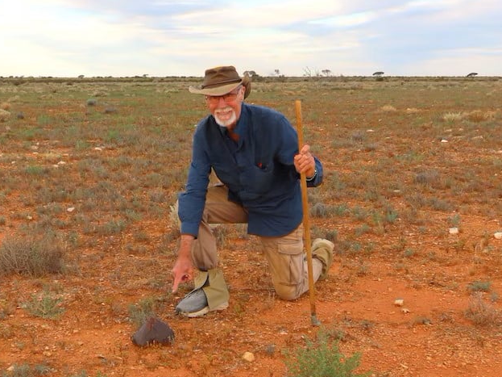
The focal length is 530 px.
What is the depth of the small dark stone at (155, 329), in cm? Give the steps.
Endpoints: (131, 337), (174, 333)
True size ≈ 29.2 cm
Size in pixels = √((174 − 131)² + (337 − 333)²) = 43 px
Distance = focal length × true size / size in pixels = 530 × 29.2 / 43 = 359.9 cm
